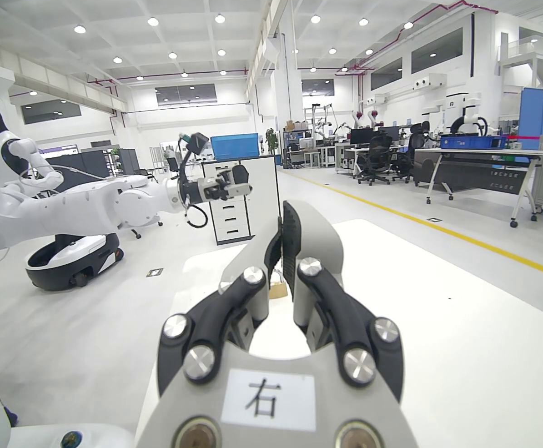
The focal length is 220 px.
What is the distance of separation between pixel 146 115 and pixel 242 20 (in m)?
3.593

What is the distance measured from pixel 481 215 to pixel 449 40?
445.9 cm

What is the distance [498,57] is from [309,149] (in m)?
3.920

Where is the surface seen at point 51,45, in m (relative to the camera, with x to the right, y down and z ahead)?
(-4.026, -3.233, 3.364)

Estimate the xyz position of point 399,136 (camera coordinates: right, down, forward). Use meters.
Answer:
(2.507, -1.707, 4.106)

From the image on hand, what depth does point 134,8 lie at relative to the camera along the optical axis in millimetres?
3041

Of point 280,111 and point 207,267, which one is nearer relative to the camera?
point 207,267

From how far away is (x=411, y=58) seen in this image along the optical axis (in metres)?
4.965

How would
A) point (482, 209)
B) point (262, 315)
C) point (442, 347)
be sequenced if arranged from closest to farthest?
point (262, 315), point (442, 347), point (482, 209)

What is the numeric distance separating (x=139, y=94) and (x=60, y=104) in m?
2.058

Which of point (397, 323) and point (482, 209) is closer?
point (397, 323)

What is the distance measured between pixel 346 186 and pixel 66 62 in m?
6.399

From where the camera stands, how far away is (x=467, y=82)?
3960 millimetres

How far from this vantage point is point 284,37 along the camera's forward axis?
12.802ft

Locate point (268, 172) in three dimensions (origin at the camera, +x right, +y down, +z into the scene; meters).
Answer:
(-0.017, -0.517, 2.147)

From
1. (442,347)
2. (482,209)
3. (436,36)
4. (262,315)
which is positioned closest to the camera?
(262,315)

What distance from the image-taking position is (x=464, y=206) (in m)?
2.488

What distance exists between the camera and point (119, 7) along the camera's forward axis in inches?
115.47

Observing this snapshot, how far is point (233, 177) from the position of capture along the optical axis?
0.496 m

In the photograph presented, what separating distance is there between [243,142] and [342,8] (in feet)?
12.186

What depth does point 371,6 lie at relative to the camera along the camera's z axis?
11.473ft

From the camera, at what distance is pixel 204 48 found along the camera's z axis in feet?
15.233

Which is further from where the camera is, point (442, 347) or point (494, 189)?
point (494, 189)
